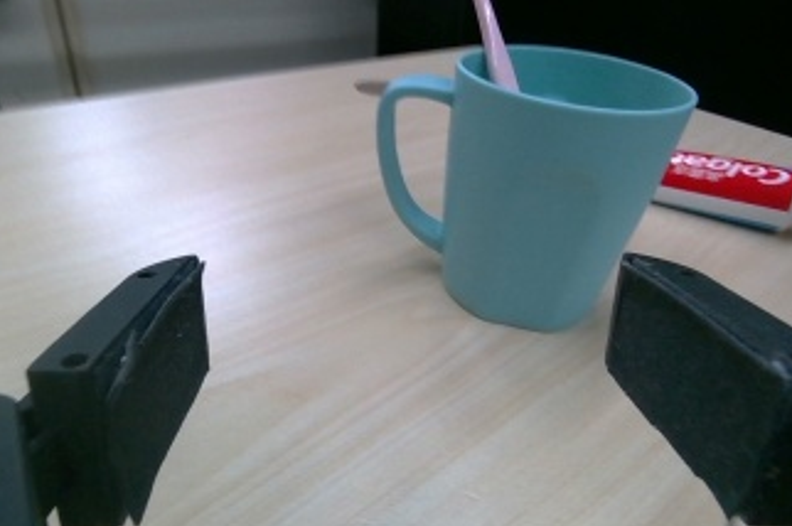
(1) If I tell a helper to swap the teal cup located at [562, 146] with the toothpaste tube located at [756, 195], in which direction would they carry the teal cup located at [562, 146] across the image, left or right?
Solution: right
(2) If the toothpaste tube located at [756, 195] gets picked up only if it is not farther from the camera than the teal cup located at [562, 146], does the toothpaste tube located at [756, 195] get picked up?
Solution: no
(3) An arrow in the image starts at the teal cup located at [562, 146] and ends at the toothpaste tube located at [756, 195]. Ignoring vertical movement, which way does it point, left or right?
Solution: right
